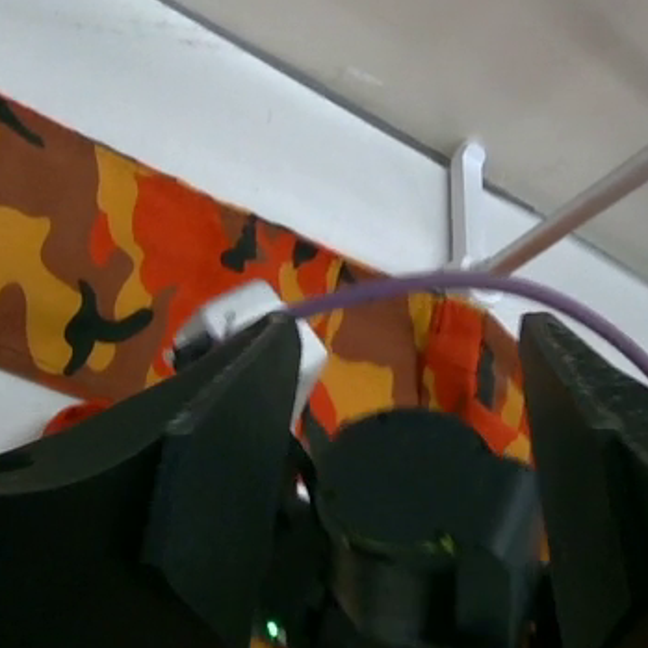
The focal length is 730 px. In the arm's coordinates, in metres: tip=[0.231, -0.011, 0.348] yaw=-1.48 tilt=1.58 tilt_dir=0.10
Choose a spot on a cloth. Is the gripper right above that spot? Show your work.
Cloth: pixel (2, 238)
Going straight down, the gripper lands at: (36, 630)
Error right in the image ≈ -0.093 m
Error up in the image ≈ 0.215 m
Image right, in the arm's axes = (cos(yaw), sin(yaw)) = (cos(-1.48), sin(-1.48)) = (0.091, -0.996)
Image up, in the arm's axes = (-sin(yaw), cos(yaw)) = (0.996, 0.091)
Move = error right · image right + error up · image up = -0.093 · (0.091, -0.996) + 0.215 · (0.996, 0.091) = (0.206, 0.112) m
Goal = tip + move = (0.231, -0.011) + (0.206, 0.112) = (0.437, 0.101) m
Length of the move = √(0.206² + 0.112²) = 0.234 m
Lined up (within 0.02 m)? 0.234 ≥ 0.02, so no
